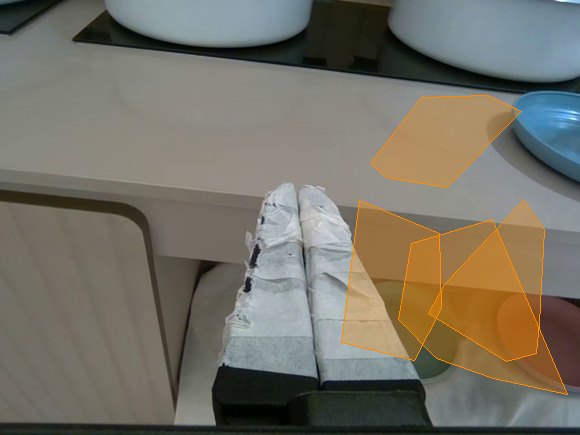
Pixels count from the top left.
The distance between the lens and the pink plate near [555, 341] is 76.4 cm.
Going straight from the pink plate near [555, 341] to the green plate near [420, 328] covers 25.3 cm.
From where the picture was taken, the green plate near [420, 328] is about 75.9 cm away.
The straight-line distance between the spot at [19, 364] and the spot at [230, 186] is 44.3 cm.
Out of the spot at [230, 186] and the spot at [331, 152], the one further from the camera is the spot at [331, 152].
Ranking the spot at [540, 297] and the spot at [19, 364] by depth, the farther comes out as the spot at [540, 297].
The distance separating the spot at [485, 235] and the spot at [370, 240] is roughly 9.9 cm.
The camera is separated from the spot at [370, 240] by 36.0 cm.
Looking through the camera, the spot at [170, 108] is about 40.7 cm away.
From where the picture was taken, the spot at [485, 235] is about 35.6 cm away.
